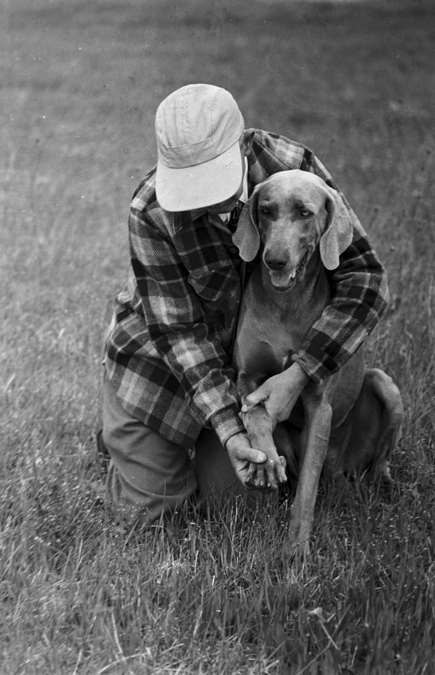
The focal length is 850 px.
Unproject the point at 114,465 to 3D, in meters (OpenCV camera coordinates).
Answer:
(-0.41, 0.51, 3.37)

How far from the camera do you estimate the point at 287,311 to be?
9.62 feet

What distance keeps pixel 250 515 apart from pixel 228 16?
582cm

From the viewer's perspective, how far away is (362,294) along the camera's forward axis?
2.93 meters

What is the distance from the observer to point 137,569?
260 cm

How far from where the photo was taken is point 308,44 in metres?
7.46

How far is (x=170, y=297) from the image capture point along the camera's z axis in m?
2.99

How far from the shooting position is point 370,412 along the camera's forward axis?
3.36 metres

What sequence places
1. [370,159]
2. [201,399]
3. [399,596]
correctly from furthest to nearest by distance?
[370,159]
[201,399]
[399,596]

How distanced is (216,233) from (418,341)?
1.61m

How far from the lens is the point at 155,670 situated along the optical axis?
2.20 metres

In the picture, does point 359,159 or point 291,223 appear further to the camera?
point 359,159

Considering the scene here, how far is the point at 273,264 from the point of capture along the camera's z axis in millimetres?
2631

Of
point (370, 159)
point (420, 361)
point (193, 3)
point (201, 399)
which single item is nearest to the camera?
point (201, 399)

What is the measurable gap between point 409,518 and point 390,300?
1.80 metres

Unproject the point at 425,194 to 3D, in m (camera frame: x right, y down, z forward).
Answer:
(1.33, -0.92, 5.41)

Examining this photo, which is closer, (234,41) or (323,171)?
(323,171)

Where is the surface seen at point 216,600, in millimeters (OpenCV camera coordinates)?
(-2, 751, 2426)

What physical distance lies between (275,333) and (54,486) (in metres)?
1.00

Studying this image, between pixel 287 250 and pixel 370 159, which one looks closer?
pixel 287 250

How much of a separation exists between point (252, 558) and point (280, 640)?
0.42m

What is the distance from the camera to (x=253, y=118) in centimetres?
679

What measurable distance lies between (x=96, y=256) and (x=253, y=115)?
96.4 inches
